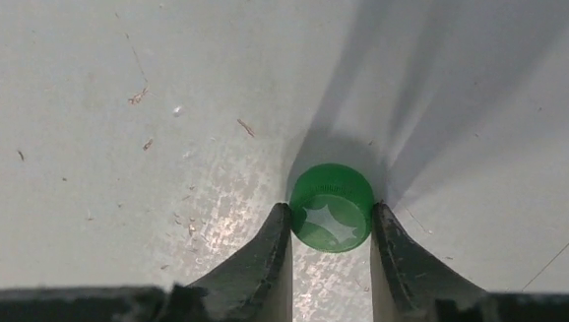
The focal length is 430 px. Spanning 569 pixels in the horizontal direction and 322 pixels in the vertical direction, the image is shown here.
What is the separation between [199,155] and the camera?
151 millimetres

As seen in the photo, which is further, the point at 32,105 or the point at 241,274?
the point at 32,105

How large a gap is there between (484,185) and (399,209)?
30 millimetres

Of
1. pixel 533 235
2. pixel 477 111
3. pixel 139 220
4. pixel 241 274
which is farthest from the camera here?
pixel 139 220

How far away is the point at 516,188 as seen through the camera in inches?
5.17

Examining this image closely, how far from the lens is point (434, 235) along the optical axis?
0.149m

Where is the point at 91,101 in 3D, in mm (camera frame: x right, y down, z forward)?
(-63, -20, 148)

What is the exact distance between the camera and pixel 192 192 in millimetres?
161

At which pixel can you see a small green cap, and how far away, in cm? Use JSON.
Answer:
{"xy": [334, 208], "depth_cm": 13.5}

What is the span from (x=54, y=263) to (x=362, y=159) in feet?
0.496

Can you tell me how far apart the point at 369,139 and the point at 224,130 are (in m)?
0.048

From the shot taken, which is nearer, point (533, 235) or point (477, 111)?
point (477, 111)

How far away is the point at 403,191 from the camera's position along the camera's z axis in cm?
14.2

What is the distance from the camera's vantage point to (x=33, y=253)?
201 mm

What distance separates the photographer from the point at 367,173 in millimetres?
140

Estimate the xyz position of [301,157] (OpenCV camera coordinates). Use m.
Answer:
(0.006, -0.001, 0.142)

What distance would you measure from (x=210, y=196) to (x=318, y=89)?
6.1cm

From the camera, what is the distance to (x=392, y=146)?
0.133 m
